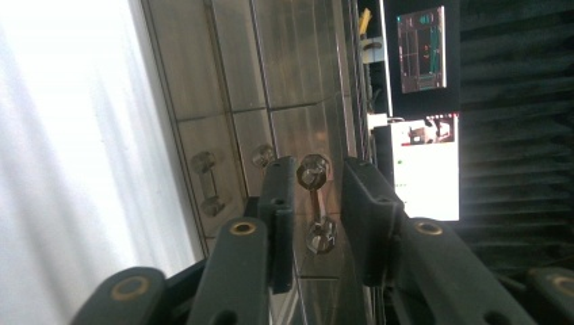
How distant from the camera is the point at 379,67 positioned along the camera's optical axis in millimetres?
1219

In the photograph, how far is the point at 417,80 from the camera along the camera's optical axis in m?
1.217

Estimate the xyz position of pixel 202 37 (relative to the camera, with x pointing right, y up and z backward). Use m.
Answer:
(-0.042, 0.062, -0.145)

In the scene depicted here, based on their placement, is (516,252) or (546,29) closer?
(546,29)

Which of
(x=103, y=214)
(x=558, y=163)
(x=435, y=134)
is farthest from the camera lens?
(x=558, y=163)

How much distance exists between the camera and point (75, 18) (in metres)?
0.113

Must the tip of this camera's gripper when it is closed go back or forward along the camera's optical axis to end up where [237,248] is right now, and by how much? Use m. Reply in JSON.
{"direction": "back", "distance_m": 0.051}

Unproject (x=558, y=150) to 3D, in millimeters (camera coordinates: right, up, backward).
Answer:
(1389, 57, -1495)

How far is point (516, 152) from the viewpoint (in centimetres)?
152.2

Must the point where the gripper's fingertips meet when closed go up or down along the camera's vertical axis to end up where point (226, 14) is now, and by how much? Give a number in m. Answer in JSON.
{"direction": "up", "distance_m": 0.069}

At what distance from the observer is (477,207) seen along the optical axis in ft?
5.297

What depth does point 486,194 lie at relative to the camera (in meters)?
1.592

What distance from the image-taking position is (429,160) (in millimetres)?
1299

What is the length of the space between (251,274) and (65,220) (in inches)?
3.48

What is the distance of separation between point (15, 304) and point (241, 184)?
0.310 feet

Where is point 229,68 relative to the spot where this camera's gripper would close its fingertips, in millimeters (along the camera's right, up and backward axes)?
(-35, 50, -22)

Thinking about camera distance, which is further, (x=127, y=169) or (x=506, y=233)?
(x=506, y=233)

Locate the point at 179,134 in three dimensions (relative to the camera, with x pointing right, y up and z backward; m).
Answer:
(-0.059, 0.015, -0.162)

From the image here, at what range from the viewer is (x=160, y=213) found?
15.2cm

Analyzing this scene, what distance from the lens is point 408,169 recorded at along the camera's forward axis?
4.321 ft

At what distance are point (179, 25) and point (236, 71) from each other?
4.3cm

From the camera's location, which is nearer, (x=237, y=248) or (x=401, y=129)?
(x=237, y=248)

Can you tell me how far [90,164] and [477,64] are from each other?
1743 millimetres

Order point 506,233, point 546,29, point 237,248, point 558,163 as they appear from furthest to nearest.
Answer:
point 506,233, point 558,163, point 546,29, point 237,248

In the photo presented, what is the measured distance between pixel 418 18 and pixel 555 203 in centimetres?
126.1

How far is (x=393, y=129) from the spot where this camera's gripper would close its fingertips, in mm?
1260

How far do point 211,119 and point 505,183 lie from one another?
6.129 feet
